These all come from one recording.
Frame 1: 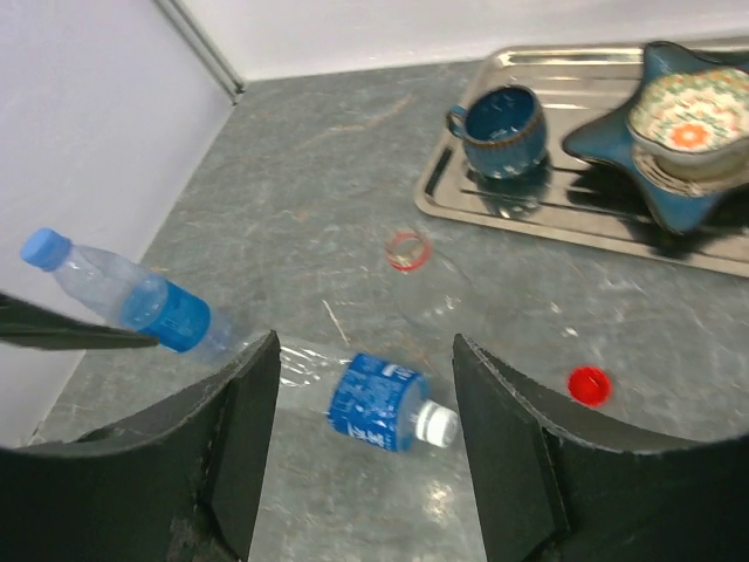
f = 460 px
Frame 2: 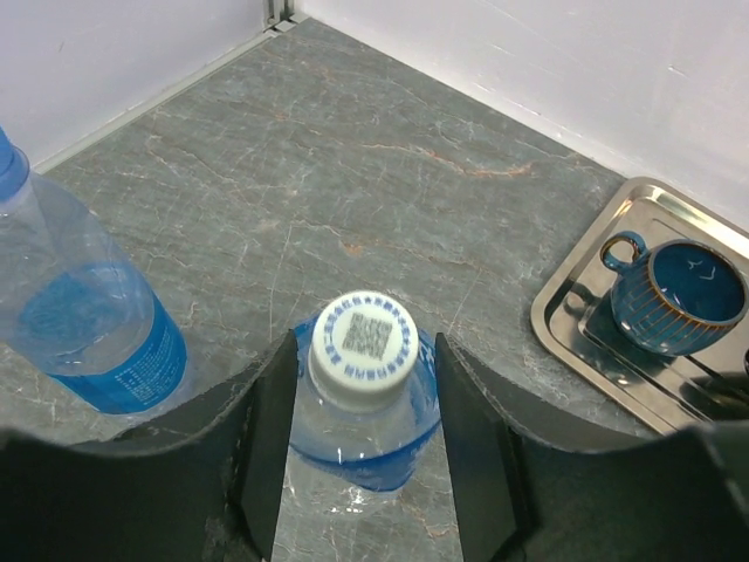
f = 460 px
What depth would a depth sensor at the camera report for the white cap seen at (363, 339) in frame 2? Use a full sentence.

In camera coordinates, the white cap seen at (363, 339) in frame 2 has a depth of 0.126 m.

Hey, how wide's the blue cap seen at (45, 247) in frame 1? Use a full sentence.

From the image, the width of the blue cap seen at (45, 247) in frame 1 is estimated at 0.035 m.

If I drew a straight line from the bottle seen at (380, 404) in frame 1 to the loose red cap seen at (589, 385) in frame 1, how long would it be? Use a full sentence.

From the bottle seen at (380, 404) in frame 1 to the loose red cap seen at (589, 385) in frame 1 it is 0.163 m.

